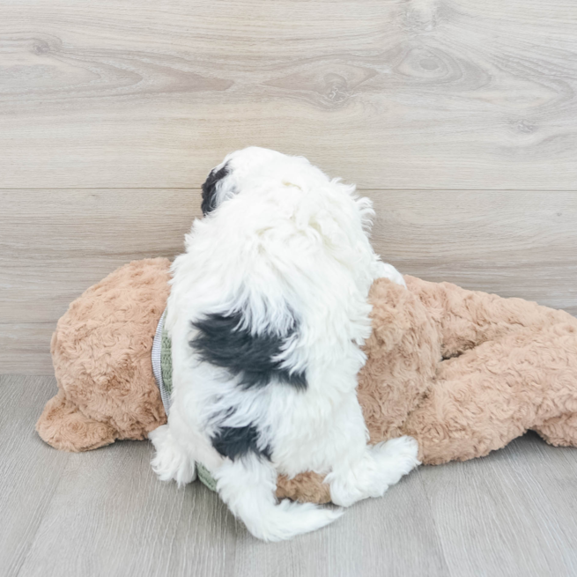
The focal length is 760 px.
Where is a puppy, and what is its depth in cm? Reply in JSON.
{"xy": [274, 343], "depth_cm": 51.4}
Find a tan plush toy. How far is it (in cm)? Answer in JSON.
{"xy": [402, 381], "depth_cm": 60.8}
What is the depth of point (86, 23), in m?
0.649
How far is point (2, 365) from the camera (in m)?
0.791
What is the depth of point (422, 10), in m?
0.636
